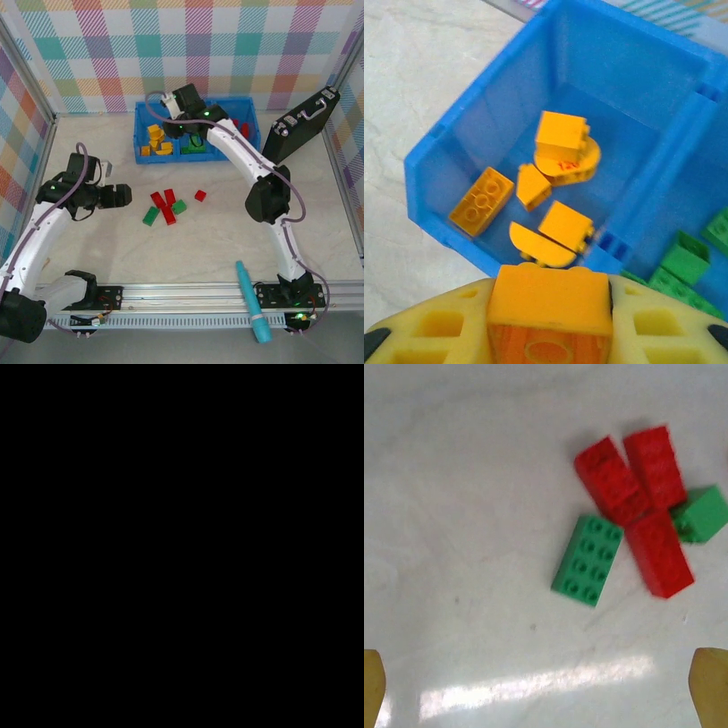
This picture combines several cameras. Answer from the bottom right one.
1. Exceeds 5.8 cm in width: the loose bricks near (650, 543)?
nope
2. Please estimate the real-world length of the loose bricks near (650, 543), taking its longest visible dimension. I need it in centimeters. Number only.
6.7
